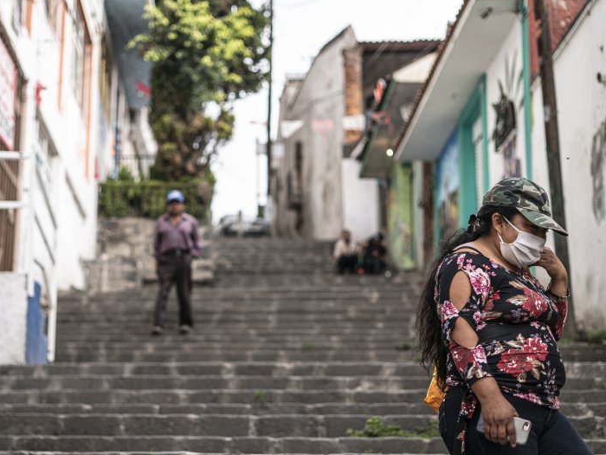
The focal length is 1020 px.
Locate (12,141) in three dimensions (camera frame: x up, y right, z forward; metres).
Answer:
(1.10, -3.73, 12.97)

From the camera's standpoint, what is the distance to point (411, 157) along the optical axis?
19738 millimetres

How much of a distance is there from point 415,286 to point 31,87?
6.52 metres

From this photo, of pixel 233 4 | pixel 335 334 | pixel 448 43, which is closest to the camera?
pixel 335 334

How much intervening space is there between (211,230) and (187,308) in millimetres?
11433

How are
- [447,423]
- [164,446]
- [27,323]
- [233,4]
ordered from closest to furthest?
[447,423] < [164,446] < [27,323] < [233,4]

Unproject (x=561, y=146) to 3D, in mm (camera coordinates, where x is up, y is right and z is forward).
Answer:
(938, 2982, 11879)

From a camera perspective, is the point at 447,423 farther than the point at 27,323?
No

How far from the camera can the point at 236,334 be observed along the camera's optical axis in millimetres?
11608

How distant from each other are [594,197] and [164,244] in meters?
4.73

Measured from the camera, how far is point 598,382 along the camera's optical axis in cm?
734

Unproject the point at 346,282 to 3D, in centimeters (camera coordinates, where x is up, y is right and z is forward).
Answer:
(-93, 74, 1736)

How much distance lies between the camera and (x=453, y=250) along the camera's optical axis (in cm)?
367

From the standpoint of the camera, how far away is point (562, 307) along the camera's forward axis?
371 centimetres

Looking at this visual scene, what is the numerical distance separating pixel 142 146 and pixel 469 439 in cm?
3167

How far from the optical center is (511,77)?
1371 centimetres

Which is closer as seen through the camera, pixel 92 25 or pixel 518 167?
pixel 518 167

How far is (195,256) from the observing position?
38.4 ft

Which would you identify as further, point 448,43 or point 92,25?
point 92,25

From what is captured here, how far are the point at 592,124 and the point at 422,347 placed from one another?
7394 mm

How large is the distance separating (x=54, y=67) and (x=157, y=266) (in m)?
5.85

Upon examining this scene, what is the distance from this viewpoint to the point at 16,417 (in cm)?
675

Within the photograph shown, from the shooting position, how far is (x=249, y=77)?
2719cm
